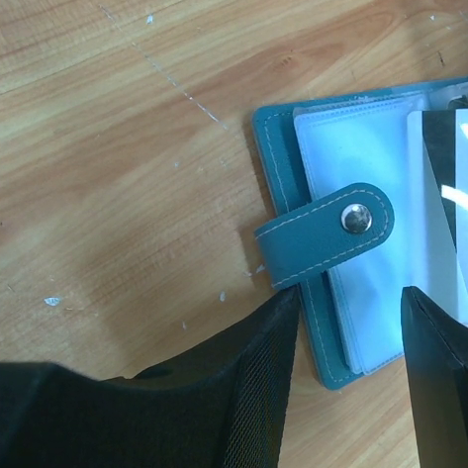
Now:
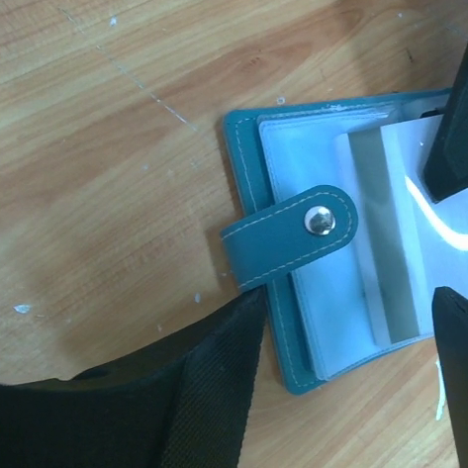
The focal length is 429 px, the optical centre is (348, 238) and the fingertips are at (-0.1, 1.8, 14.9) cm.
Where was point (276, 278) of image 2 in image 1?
[310, 276]
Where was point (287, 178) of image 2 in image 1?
[323, 175]
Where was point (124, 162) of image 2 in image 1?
[155, 159]
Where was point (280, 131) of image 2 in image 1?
[317, 125]
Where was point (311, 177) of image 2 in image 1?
[349, 174]
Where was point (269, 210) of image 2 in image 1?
[305, 208]
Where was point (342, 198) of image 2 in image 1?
[379, 196]
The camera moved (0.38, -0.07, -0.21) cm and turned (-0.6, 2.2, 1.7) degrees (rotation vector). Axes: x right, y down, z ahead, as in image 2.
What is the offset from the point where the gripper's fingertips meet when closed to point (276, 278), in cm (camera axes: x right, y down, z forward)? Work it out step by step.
Match in image 1: (310, 276)
Lens distortion: too large to triangulate
Depth ≈ 13.8 cm
Right of the camera = (x − centre x) × depth / focal length = (276 − 348) × 13.8 / 429 = -2.3 cm
Down from the camera = (y − centre y) × depth / focal length = (278 − 238) × 13.8 / 429 = 1.3 cm
From the fingertips = (right, down, depth) − fingertips = (-2.3, 1.3, 13.8) − (-0.1, 1.8, 14.9) = (-2.2, -0.5, -1.1) cm
Between the fingers? maybe
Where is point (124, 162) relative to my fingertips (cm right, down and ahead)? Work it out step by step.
Match in image 1: (155, 159)
Lens distortion: small
With the camera's turn undone = (155, 159) rotated by (0.6, -2.2, -1.7) degrees = (132, 159)
Parallax in x = 132 − 124 = 8 px, too small to triangulate
Depth ≈ 13.2 cm
Right of the camera = (x − centre x) × depth / focal length = (124 − 348) × 13.2 / 429 = -6.9 cm
Down from the camera = (y − centre y) × depth / focal length = (162 − 238) × 13.2 / 429 = -2.3 cm
From the fingertips = (right, down, depth) − fingertips = (-6.9, -2.3, 13.2) − (-0.1, 1.8, 14.9) = (-6.8, -4.1, -1.7) cm
Between the fingers? no
